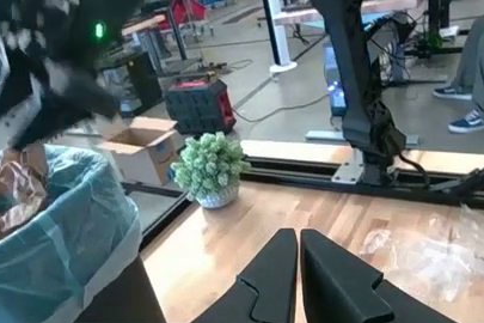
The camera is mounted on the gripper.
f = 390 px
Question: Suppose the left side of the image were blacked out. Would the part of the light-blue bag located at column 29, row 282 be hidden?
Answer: yes

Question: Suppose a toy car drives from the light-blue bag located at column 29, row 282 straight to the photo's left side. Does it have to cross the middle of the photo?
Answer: no

